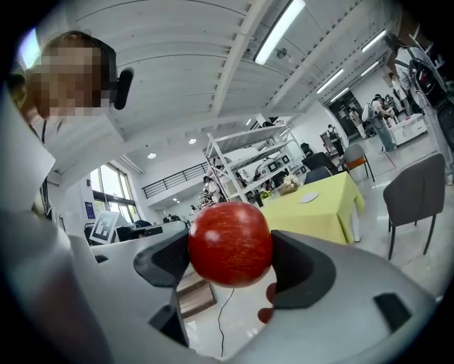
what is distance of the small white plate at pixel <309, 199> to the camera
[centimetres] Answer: 69.1 centimetres
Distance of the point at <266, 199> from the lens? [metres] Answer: 1.632 metres
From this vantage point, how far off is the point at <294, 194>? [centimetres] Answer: 99.2 centimetres
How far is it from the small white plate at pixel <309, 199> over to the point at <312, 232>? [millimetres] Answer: 269 millimetres
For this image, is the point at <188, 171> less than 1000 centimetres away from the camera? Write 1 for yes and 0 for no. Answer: 1
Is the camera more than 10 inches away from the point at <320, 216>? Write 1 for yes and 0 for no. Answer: 1
